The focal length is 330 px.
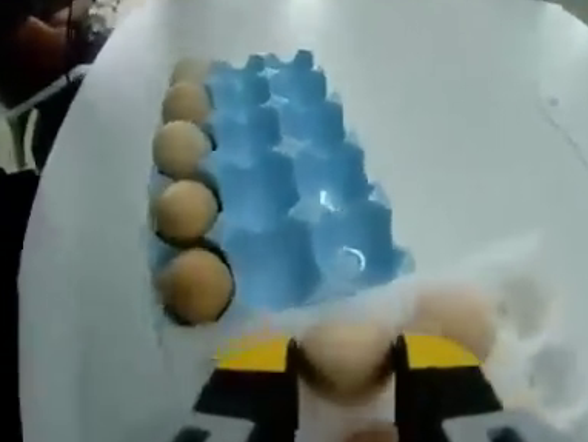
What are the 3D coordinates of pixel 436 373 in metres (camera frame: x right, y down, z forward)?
(0.037, 0.044, 0.077)

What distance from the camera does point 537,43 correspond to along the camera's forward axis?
374 mm

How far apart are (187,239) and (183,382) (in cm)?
7.6

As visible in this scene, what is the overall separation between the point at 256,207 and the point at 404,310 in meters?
0.100

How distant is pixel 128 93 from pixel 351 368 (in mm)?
353

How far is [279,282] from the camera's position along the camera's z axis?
0.165 meters

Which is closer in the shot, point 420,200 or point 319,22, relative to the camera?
point 420,200

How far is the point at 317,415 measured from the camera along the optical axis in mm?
127

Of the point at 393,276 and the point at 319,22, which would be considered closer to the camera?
the point at 393,276

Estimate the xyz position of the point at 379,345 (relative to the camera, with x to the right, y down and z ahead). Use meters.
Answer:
(0.028, 0.044, 0.104)

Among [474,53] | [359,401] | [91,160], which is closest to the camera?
[359,401]

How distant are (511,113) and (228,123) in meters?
0.278

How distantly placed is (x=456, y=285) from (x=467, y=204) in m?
0.084

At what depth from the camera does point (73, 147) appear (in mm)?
272

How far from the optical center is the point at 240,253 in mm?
171

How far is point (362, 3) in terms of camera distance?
1.391ft

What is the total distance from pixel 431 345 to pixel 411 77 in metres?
0.291

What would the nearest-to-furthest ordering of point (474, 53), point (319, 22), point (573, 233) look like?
point (573, 233)
point (474, 53)
point (319, 22)

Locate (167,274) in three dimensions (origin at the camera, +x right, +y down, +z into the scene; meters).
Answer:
(-0.065, 0.028, 0.154)

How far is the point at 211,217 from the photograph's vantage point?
177 mm

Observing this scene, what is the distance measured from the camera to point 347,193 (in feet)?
0.648

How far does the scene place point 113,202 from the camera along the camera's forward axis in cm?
23.0
